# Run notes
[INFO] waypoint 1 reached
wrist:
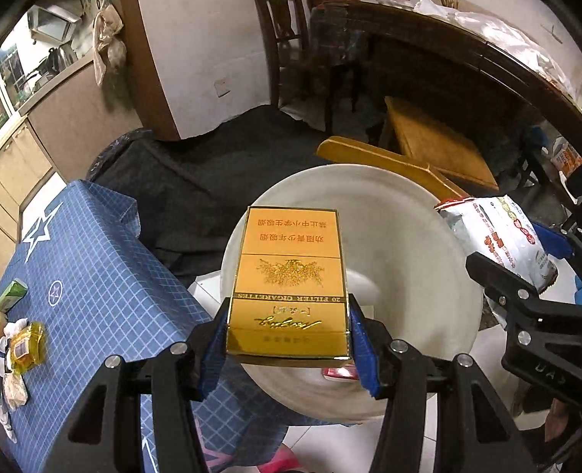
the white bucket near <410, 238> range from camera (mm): 274
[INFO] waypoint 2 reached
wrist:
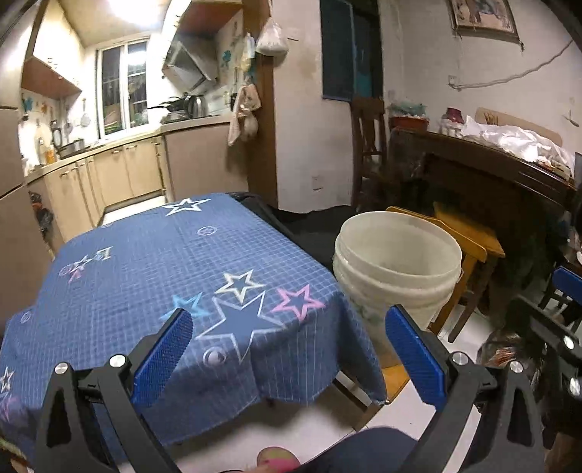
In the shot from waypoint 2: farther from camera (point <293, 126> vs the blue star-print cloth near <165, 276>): point <293, 126>
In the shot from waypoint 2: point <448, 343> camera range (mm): 752
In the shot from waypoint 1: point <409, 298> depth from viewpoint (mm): 305
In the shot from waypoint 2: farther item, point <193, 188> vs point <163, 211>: point <193, 188>
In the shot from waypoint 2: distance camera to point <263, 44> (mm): 902
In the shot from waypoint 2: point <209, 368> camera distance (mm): 240
